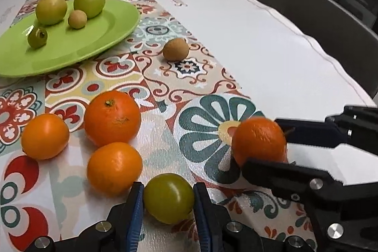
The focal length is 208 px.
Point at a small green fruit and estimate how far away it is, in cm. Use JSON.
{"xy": [168, 198], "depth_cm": 10.8}
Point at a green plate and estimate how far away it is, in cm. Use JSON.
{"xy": [90, 41], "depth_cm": 22.3}
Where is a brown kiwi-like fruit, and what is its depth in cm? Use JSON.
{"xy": [176, 49], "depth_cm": 20.1}
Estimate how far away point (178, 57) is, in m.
0.206
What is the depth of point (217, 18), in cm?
30.6
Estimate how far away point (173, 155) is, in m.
0.151
